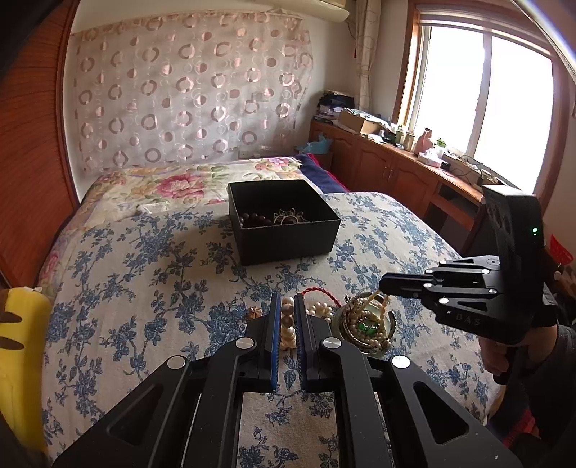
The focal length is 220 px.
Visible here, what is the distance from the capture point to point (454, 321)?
12.1cm

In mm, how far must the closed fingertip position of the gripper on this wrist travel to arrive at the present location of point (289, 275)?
139

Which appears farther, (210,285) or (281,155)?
(281,155)

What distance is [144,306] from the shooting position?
20.1cm

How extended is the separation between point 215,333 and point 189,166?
4.199ft

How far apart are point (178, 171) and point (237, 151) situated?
0.980 metres

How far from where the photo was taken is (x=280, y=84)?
168.7 centimetres

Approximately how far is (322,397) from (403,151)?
1713mm

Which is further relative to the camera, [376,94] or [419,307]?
[376,94]

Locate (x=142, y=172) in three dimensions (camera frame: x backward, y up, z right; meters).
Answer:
(-1.078, 0.441, -0.876)

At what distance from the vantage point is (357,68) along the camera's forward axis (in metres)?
1.605

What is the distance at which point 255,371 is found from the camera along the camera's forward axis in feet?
0.225

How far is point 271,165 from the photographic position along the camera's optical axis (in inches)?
53.04

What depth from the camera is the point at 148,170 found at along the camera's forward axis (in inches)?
43.64

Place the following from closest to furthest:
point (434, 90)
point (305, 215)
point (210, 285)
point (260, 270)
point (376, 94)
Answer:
point (210, 285) → point (260, 270) → point (305, 215) → point (434, 90) → point (376, 94)

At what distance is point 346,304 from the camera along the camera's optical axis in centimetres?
22.7

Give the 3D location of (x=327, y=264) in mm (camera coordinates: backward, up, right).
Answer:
(-293, -25, 53)

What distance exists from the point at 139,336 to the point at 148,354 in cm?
2.4

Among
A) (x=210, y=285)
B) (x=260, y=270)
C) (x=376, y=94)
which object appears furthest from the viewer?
(x=376, y=94)

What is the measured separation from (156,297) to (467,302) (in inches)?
11.69

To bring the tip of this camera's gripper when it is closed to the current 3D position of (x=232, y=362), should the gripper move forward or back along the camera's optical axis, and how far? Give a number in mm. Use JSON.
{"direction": "back", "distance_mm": 63}

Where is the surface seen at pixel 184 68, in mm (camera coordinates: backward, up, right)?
(-1262, 1485, -871)

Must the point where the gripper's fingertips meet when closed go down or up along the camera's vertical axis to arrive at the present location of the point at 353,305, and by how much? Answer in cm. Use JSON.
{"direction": "down", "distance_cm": 2.8}

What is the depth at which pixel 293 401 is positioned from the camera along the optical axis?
0.504 feet

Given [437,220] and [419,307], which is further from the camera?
[437,220]

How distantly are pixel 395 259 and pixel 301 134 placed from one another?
2.166 metres

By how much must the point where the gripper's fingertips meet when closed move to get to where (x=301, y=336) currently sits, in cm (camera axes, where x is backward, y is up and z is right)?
(4.5, -0.3, 0.6)
